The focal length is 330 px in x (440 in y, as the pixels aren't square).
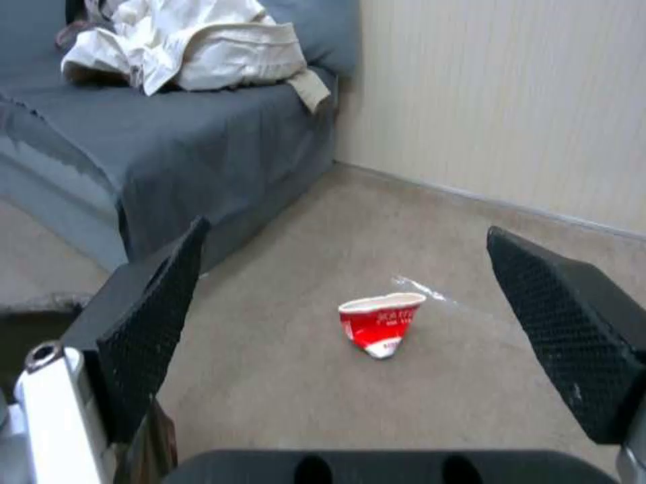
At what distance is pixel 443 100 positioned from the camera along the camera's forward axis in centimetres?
102.4

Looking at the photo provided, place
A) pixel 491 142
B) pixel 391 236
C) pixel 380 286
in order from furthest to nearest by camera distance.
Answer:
pixel 491 142 → pixel 391 236 → pixel 380 286

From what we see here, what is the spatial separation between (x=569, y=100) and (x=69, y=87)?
133.5 centimetres

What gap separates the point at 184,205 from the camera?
2.140ft

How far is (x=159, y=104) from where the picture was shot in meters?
0.76

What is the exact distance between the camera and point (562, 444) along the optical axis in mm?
505

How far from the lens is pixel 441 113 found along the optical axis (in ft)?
3.41

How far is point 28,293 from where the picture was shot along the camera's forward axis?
0.78 metres

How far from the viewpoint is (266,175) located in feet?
2.77

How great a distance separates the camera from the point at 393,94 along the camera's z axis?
1.09 m

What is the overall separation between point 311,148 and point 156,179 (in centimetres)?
53.0

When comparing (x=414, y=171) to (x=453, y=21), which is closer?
(x=453, y=21)

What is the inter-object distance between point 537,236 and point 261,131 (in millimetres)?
791

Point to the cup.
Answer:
[380,322]

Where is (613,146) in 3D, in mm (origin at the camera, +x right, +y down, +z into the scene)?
(762, -194, 855)

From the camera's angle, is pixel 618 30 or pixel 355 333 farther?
pixel 618 30

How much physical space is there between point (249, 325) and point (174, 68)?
20.61 inches

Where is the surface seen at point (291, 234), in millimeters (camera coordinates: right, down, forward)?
(-92, -21, 942)
